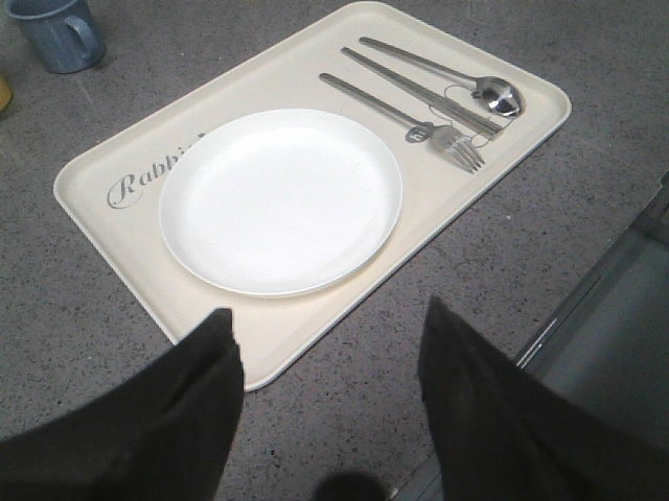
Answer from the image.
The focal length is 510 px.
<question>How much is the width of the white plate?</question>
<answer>Around 0.18 m</answer>
